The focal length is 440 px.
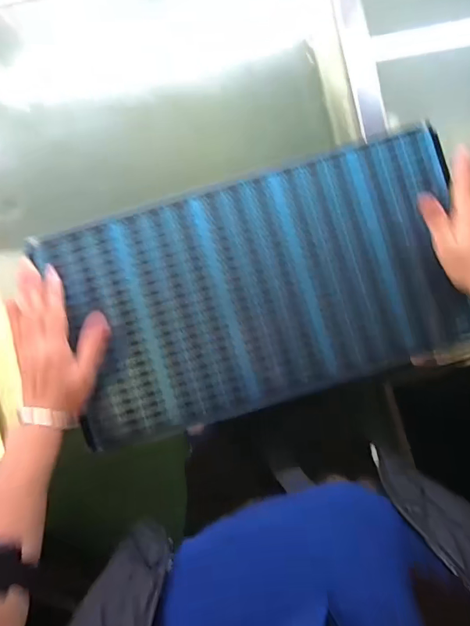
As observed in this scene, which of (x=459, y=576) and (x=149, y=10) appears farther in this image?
(x=149, y=10)

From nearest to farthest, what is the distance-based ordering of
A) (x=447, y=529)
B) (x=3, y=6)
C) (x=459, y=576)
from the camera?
(x=459, y=576) → (x=447, y=529) → (x=3, y=6)

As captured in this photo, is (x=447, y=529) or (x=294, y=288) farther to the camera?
(x=294, y=288)

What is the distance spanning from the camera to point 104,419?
0.51 metres

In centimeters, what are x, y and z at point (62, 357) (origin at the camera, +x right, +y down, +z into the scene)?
(-17.2, 4.4, 45.1)

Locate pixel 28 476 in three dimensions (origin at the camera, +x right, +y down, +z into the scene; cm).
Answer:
(-18.9, 14.9, 42.2)

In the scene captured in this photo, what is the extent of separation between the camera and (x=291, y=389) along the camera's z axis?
51.2 cm

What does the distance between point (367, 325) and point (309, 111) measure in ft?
0.84

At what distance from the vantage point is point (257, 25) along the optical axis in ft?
1.67

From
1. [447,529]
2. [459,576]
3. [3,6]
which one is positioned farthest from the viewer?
[3,6]

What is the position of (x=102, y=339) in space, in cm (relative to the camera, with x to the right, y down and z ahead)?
(-13.9, 2.7, 47.1)

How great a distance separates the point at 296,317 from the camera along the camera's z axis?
505mm

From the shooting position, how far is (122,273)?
0.51m

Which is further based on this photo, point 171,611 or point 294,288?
point 294,288

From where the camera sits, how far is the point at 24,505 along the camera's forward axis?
1.344 feet

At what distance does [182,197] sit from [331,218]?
172 mm

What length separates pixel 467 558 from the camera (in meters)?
0.24

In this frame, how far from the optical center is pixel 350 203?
0.50m

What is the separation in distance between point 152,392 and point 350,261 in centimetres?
27.2

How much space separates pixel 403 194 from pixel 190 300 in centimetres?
27.6

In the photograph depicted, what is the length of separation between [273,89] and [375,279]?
0.25 meters

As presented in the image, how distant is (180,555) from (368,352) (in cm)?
30.9

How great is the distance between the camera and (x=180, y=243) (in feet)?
1.65
